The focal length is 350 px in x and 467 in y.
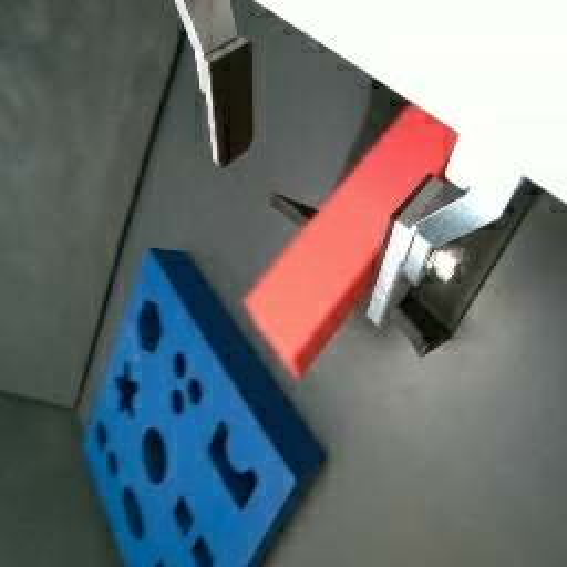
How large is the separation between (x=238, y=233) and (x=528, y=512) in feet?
0.915

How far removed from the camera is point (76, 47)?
38.6 centimetres

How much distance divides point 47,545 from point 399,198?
511mm

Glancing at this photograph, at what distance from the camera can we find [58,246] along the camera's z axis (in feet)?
1.504

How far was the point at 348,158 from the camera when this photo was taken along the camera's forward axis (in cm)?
27.5

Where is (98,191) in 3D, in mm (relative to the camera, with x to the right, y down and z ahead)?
(-228, -91, 442)

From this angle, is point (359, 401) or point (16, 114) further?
point (16, 114)

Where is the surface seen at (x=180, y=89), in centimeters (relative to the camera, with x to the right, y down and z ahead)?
(-11.3, -17.4, 40.7)

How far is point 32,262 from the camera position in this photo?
1.511 ft

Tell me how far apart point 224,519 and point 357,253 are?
209 millimetres

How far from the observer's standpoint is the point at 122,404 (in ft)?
1.281

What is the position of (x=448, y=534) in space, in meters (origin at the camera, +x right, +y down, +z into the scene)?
(0.118, 0.128, 0.236)

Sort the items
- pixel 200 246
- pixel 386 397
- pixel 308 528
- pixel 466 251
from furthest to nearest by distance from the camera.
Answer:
1. pixel 200 246
2. pixel 308 528
3. pixel 386 397
4. pixel 466 251

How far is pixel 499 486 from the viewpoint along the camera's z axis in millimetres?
219

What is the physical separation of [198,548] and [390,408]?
8.04 inches

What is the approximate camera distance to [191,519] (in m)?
0.335

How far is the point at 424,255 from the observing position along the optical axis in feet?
0.366

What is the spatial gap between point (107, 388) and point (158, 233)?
150 millimetres

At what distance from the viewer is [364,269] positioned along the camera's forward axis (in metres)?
0.188

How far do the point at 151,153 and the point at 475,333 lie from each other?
38.8 cm

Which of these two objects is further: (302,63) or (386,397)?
(302,63)

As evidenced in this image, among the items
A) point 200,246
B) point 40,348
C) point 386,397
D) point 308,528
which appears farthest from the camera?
point 40,348
